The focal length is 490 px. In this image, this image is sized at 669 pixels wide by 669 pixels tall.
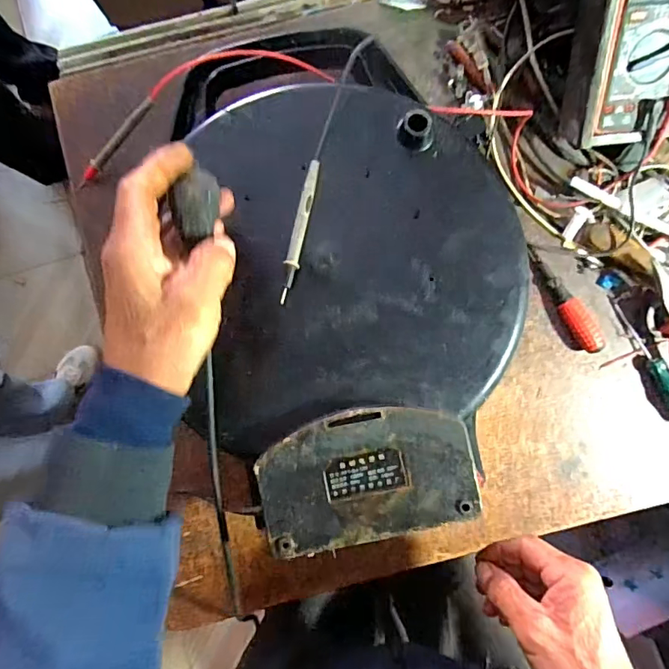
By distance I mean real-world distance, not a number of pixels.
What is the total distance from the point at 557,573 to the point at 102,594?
29.5 centimetres

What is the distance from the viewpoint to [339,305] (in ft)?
1.306

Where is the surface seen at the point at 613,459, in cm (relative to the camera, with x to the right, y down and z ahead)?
(28.5, 12.8, 49.8)

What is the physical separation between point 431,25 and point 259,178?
29.2cm

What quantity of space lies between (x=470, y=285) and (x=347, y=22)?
0.359 metres

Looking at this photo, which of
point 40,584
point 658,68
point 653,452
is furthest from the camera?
point 653,452

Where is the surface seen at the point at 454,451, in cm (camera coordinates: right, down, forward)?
(9.0, 8.8, 36.8)

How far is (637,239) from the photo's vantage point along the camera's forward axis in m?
0.494

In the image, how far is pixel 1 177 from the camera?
1.392 metres

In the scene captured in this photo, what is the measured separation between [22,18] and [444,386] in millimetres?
1804

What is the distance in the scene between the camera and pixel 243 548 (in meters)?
0.507

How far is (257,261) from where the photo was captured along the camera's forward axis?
1.341 ft

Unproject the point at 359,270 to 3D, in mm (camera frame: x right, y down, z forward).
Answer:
(21, -52, 401)

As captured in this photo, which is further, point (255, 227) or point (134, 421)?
point (255, 227)

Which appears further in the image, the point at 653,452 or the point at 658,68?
the point at 653,452

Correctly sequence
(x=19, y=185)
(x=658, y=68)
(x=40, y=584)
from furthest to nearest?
(x=19, y=185) > (x=658, y=68) > (x=40, y=584)

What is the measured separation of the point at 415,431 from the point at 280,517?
0.122 m

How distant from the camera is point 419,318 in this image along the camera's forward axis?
39.4cm

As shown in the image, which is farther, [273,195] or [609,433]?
[609,433]

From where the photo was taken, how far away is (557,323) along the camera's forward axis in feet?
1.663

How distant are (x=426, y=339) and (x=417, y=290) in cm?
4.1

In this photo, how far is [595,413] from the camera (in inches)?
19.65

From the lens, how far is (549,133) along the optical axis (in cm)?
51.7
